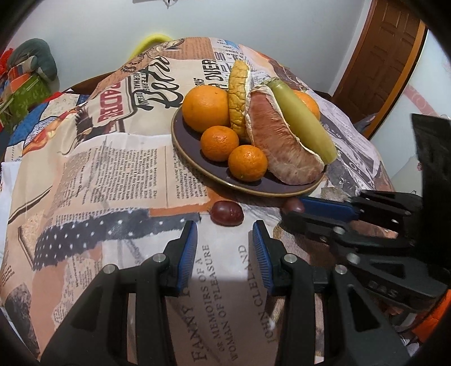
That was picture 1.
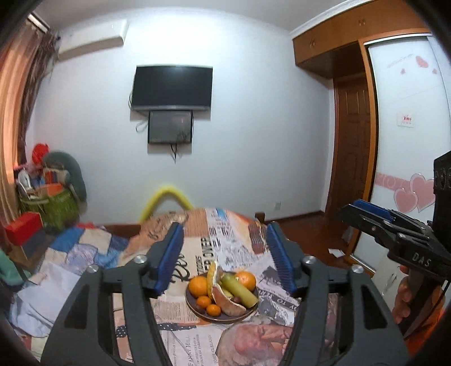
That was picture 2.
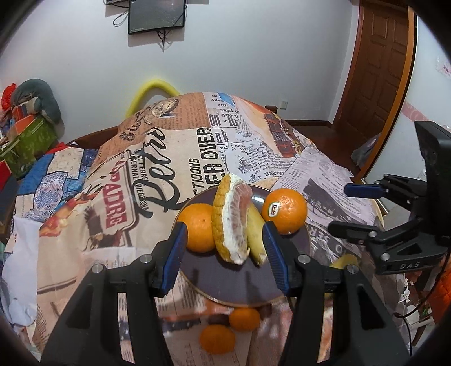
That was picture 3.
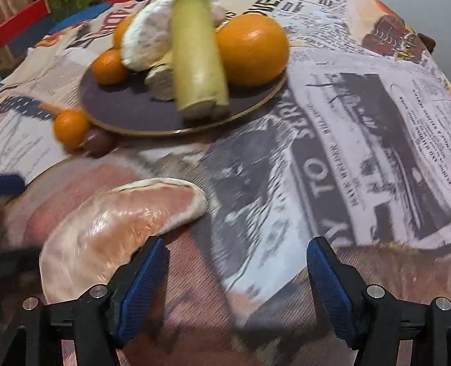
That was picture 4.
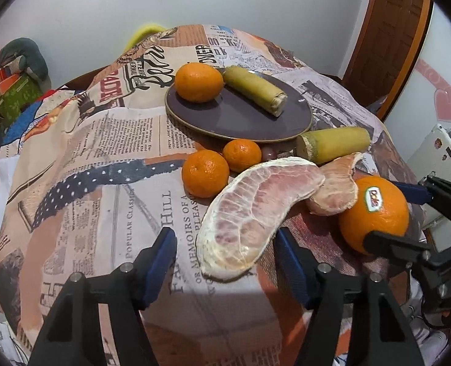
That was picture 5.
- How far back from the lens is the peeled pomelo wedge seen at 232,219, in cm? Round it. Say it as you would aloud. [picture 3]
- Nineteen centimetres.
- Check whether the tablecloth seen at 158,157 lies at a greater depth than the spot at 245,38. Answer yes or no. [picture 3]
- No.
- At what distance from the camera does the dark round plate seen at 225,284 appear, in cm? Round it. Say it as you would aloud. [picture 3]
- Eighteen centimetres.
